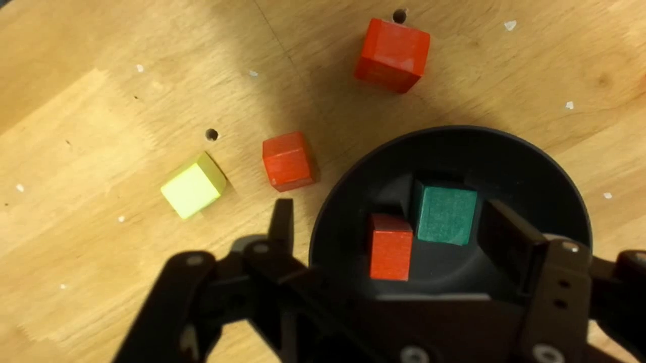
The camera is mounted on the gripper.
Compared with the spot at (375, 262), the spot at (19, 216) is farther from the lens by 4.5 cm.
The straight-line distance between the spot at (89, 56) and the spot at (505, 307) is 30.3 cm.
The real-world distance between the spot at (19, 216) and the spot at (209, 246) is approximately 15.4 cm.
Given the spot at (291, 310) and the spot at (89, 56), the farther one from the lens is the spot at (89, 56).
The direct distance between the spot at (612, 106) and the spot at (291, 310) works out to 28.8 cm.
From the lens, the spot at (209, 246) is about 30.0 cm away.
